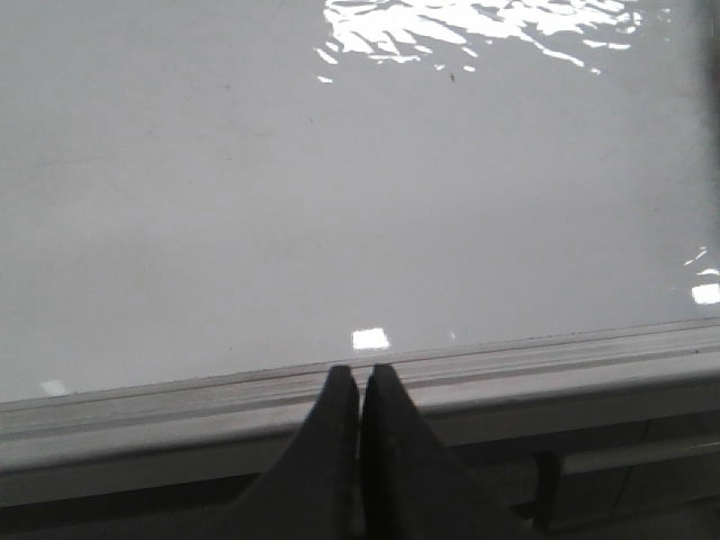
the surface at <566, 282> depth: 18.5 cm.
the surface at <23, 230> to the surface at <29, 168> dist: 1.9 cm.
the surface at <10, 185> distance from viewpoint: 16.8 cm.
the surface at <33, 443> depth: 15.5 cm.
the surface at <180, 430> observed depth: 15.7 cm.
the surface at <29, 168> depth: 16.9 cm.
the surface at <23, 230> observed depth: 16.8 cm.
the surface at <582, 288> depth value: 18.5 cm.
